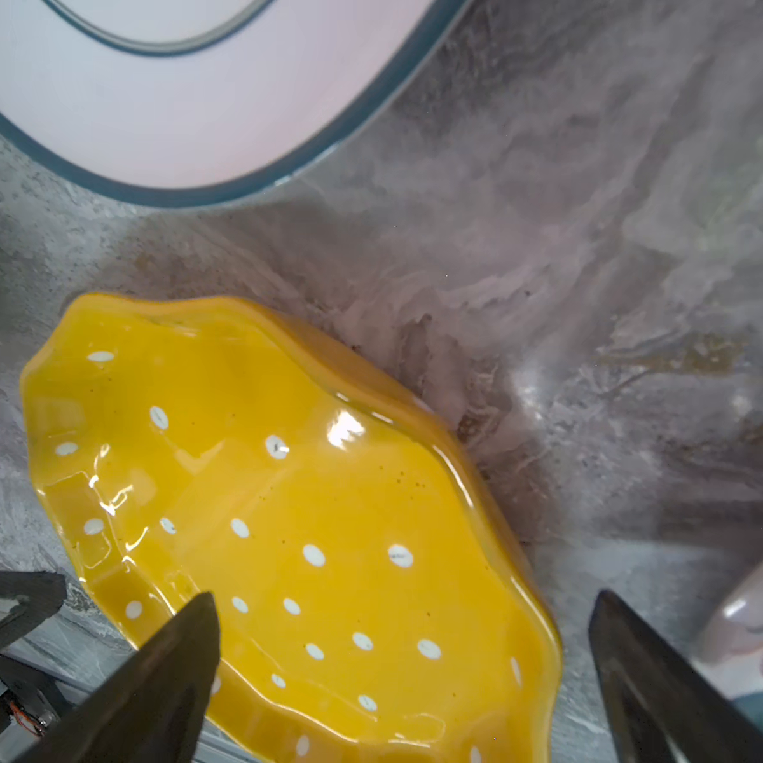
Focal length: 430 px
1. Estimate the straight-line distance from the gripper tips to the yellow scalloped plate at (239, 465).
71 mm
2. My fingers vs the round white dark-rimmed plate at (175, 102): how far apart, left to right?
left: 49 mm
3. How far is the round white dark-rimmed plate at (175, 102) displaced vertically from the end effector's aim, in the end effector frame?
up: 95 mm
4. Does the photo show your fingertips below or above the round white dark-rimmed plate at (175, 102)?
below
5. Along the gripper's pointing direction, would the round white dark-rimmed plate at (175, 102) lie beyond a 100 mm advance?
no
